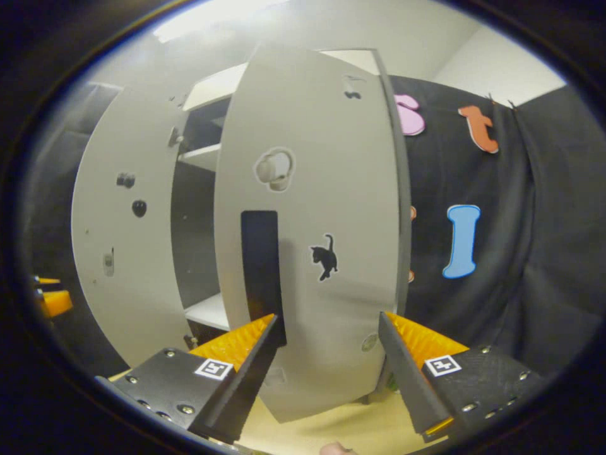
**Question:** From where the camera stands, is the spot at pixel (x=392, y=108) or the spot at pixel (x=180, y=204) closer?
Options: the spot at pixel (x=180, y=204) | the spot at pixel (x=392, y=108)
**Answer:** the spot at pixel (x=392, y=108)

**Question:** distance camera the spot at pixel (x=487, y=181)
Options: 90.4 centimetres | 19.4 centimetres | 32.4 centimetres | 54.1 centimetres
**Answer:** 54.1 centimetres

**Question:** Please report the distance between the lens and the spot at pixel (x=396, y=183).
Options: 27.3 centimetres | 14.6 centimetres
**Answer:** 27.3 centimetres

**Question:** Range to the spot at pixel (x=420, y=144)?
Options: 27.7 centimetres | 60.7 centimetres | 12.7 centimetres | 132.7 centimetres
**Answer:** 60.7 centimetres

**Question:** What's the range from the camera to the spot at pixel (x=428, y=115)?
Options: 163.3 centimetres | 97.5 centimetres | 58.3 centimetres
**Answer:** 58.3 centimetres

